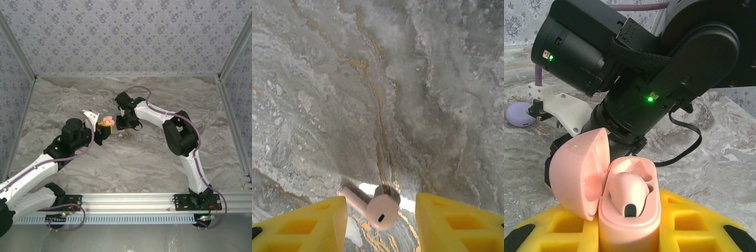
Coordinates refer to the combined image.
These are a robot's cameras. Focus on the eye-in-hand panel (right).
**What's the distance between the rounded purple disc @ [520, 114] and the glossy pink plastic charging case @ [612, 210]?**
33.5 centimeters.

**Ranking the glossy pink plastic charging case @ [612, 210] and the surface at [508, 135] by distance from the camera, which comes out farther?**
The surface at [508, 135].

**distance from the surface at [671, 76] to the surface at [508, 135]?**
30.1 centimeters.

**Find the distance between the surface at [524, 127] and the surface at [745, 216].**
42.2 centimeters.

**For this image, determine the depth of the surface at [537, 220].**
6.5 centimeters.

